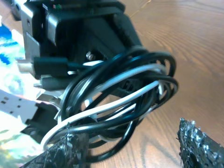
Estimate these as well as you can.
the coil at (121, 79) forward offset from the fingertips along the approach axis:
2.2 cm
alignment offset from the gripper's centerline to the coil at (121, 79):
Left 0.5 cm; up 3.1 cm
